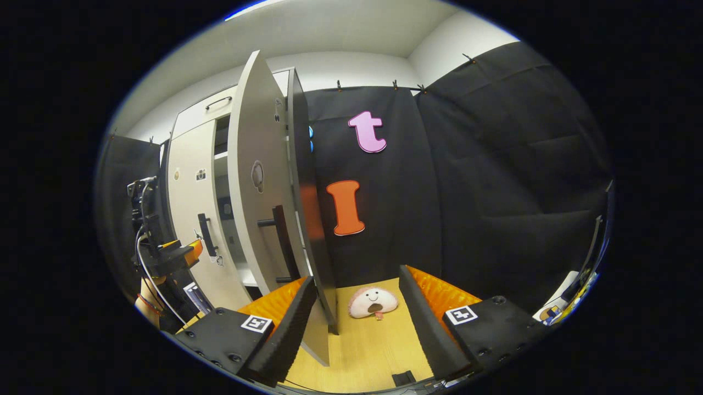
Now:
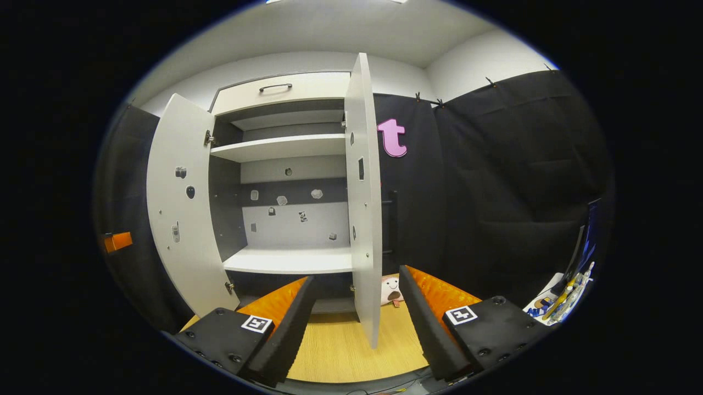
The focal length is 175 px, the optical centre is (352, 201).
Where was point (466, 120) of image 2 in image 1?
[451, 103]
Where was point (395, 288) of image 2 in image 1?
[376, 300]
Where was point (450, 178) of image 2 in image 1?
[442, 170]
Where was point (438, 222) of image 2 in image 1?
[432, 221]
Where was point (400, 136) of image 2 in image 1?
[377, 129]
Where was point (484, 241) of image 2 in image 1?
[486, 240]
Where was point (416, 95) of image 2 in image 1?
[393, 83]
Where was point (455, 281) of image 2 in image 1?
[458, 284]
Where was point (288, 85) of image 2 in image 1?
[228, 98]
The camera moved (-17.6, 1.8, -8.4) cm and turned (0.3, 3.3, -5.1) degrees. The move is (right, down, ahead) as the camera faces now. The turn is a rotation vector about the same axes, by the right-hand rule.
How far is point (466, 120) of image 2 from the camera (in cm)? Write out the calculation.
In image 1: (451, 103)
Lens distortion: too large to triangulate
Estimated depth: about 91.2 cm
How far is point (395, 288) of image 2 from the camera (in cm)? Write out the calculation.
In image 1: (376, 300)
Lens distortion: too large to triangulate
Estimated depth: about 70.9 cm
